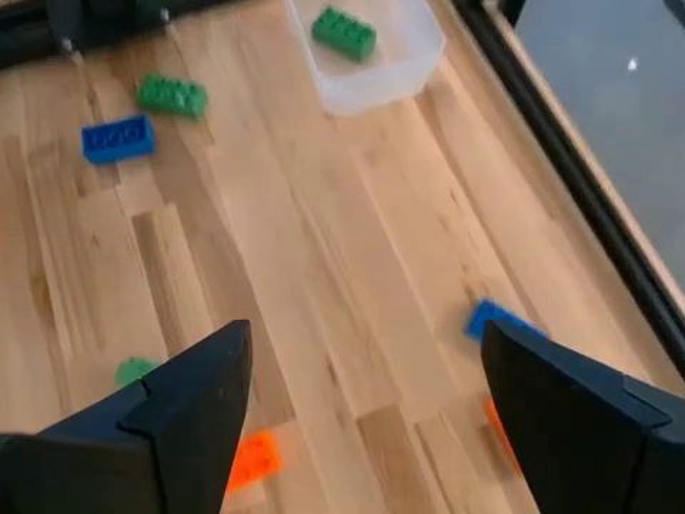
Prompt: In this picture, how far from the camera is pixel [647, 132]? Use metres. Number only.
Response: 1.580

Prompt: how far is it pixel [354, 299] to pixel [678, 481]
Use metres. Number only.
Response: 0.371

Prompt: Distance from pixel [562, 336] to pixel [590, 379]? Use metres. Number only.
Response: 0.384

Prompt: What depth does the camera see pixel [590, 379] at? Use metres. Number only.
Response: 0.074

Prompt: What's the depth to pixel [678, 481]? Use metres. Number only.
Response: 0.054

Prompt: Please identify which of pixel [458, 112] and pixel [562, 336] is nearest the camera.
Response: pixel [562, 336]

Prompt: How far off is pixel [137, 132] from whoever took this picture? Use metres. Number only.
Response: 0.448

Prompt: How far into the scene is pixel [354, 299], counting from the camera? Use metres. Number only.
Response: 0.424

